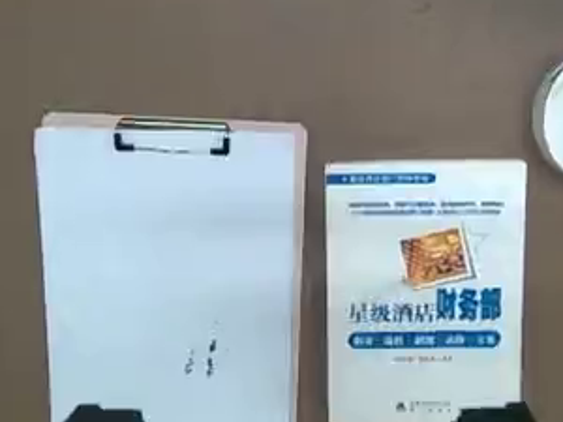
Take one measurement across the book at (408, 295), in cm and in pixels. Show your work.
Real size ~ 16.8 cm
Edges: (329, 295), (522, 295)
Apparent size = 522 - 329 = 193 px
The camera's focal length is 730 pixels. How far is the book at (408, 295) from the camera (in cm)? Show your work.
Depth = focal length * real size / apparent size = 730 * 16.8 / 193 = 63.5 cm
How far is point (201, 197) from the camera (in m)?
0.621
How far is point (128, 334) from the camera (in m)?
0.645
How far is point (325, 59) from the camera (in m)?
0.610
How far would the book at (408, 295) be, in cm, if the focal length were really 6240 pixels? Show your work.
Depth = focal length * real size / apparent size = 6240 * 16.8 / 193 = 543.2 cm
